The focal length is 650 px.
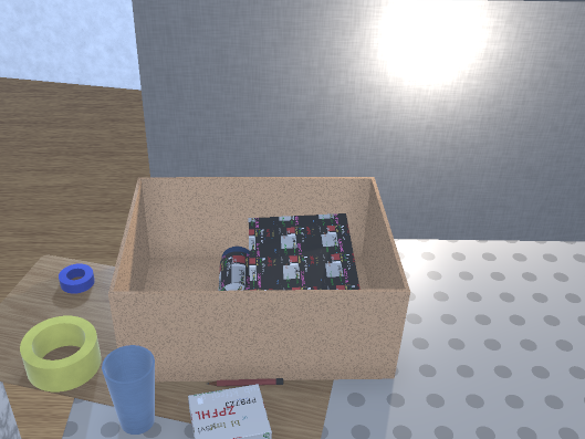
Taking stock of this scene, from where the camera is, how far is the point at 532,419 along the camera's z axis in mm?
914

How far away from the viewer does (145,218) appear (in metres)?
1.123

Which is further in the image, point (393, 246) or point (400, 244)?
point (400, 244)

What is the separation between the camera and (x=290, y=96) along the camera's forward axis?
1.463m

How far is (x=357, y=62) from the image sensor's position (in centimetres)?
142.4

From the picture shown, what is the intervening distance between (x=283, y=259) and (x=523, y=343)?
0.404m

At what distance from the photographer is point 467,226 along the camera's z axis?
1.679 m

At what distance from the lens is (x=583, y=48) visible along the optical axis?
142.2 centimetres

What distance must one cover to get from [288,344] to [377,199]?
0.292 meters

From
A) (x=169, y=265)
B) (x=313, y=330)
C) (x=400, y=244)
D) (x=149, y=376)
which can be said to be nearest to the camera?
(x=149, y=376)

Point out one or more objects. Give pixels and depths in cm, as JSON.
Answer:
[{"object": "box", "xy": [229, 420], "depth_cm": 85.6}, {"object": "pencil", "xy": [247, 382], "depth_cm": 93.6}, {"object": "cup", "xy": [135, 393], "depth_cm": 80.6}]

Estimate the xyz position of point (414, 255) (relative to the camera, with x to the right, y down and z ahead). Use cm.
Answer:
(22.6, 6.8, 121.7)

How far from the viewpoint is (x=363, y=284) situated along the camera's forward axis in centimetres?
113.7

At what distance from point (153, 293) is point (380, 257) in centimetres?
37.5

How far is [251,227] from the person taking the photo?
105.9cm

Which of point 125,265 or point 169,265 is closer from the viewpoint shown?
point 125,265

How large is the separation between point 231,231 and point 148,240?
0.150 m

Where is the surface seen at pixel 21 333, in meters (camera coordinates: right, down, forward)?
(-0.430, 0.181, 1.009)
